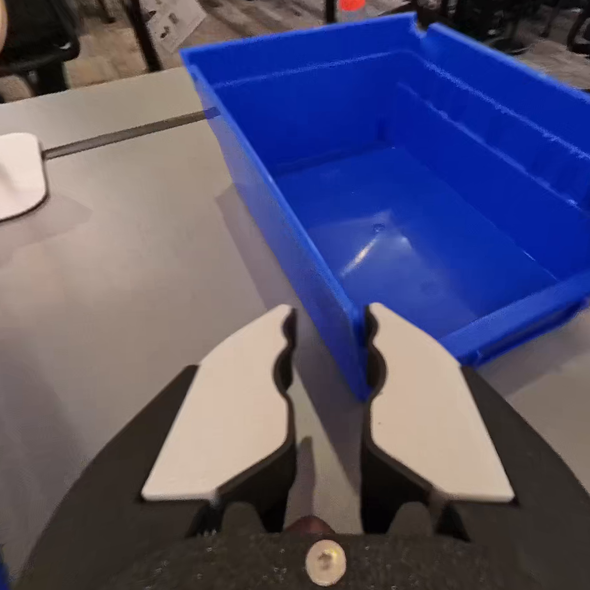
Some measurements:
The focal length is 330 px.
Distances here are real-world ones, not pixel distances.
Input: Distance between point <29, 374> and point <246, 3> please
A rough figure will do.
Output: 427cm.
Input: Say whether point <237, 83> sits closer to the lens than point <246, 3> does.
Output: Yes.
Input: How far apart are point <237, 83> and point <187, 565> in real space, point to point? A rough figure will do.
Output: 33cm.
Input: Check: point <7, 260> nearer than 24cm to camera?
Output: No.
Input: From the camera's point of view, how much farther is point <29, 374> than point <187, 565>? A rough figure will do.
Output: 19cm.
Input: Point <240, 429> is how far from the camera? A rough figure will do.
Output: 7cm.
